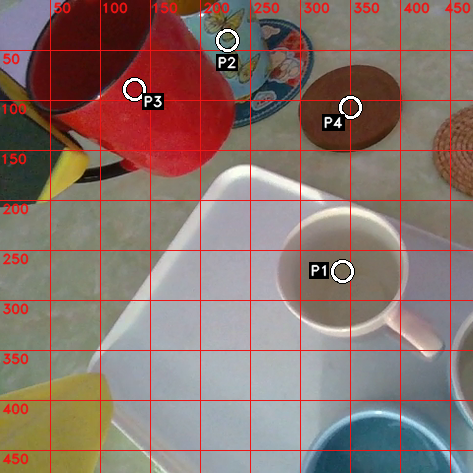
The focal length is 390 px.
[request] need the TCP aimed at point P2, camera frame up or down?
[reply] up
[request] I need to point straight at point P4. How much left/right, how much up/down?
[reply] 5.8 cm right, 2.7 cm up
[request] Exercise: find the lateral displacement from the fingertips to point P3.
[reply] 7.9 cm left
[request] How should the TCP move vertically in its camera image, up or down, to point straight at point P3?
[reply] up
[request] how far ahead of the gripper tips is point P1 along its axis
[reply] 20.9 cm
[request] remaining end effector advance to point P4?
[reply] 35.6 cm
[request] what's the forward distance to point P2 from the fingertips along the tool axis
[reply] 36.7 cm
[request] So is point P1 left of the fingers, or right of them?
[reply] right
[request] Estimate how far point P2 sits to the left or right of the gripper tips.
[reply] 7.0 cm left
